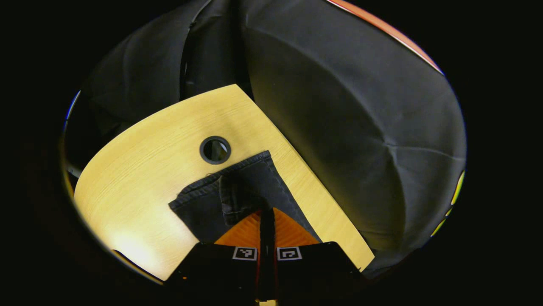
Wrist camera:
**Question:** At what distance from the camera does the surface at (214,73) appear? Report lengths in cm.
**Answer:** 35.7 cm.

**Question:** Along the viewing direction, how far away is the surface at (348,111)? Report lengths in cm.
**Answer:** 18.1 cm.

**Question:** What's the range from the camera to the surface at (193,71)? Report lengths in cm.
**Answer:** 35.5 cm.

